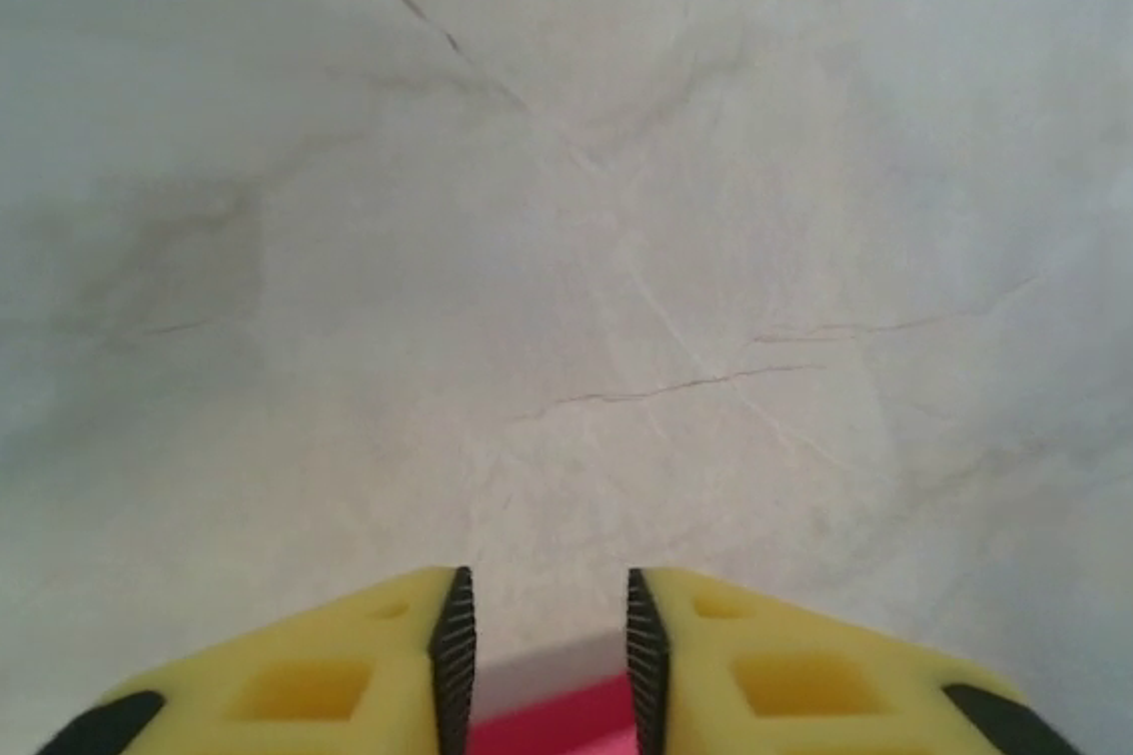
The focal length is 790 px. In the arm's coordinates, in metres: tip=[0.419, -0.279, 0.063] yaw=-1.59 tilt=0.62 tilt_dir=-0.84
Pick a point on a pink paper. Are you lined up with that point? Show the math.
Pink paper: pixel (545, 743)
Where the gripper would land if it went straight down: (426, 510)
Error right in the image ~ 0.019 m
Error up in the image ~ -0.043 m
Image right, in the arm's axes = (cos(yaw), sin(yaw)) = (cos(-1.59), sin(-1.59)) = (-0.019, -1.000)
Image up, in the arm's axes = (-sin(yaw), cos(yaw)) = (1.000, -0.019)
Move = error right * image right + error up * image up = 0.019 * (-0.019, -1.000) + (-0.043) * (1.000, -0.019) = (-0.043, -0.018) m
Target = tip + move = (0.419, -0.279) + (-0.043, -0.018) = (0.376, -0.297) m
Distance to move = sqrt((-0.043)**2 + (-0.018)**2) = 0.047 m
Lined up (within 0.02 m)? 0.047 >= 0.02, so no
